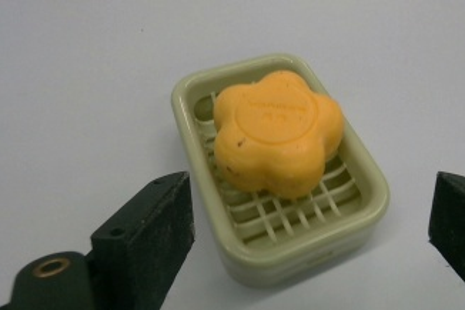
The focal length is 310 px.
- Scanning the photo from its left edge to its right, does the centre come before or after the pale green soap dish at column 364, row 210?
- before
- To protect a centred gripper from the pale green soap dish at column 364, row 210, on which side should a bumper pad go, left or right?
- right
